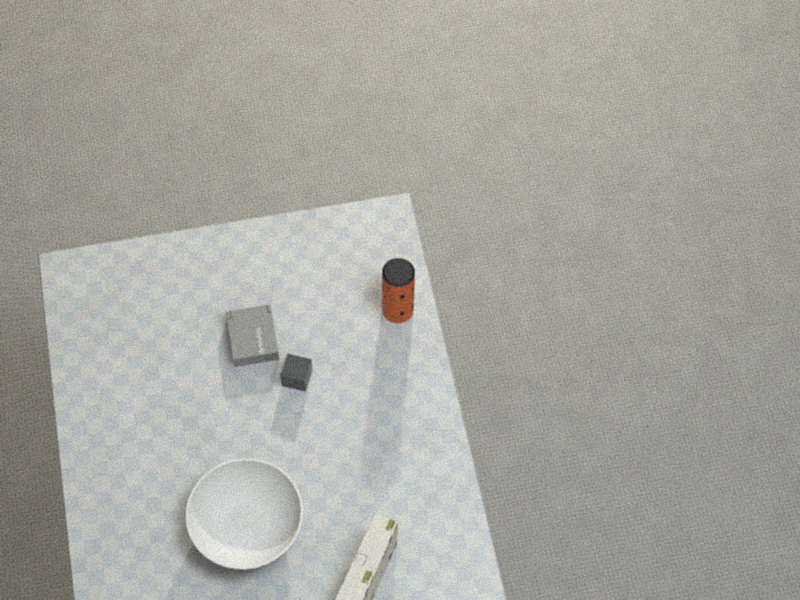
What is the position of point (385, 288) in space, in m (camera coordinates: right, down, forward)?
(-0.023, -0.018, 2.477)

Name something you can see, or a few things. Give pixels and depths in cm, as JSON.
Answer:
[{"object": "block", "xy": [296, 372], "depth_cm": 247.9}, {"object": "bowl", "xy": [244, 513], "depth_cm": 240.5}]

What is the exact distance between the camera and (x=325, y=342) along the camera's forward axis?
8.368 ft

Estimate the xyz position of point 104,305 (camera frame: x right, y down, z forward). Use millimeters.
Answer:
(-490, 9, 2579)

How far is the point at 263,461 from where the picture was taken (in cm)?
238.9

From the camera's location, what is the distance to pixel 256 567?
7.598 feet

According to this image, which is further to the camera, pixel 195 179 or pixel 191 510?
pixel 195 179

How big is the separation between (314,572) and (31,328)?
1.213 meters

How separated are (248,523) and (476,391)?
3.158ft

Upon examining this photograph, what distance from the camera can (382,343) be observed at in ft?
8.368

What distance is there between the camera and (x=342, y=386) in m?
2.513

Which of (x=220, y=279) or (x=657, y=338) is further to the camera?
(x=657, y=338)

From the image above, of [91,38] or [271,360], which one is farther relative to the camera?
[91,38]

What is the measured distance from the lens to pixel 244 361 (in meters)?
2.516

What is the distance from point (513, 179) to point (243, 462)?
1.330 metres

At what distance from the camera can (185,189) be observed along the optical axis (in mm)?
3491

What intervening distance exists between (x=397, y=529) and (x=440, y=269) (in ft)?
3.776

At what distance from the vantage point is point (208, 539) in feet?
7.775
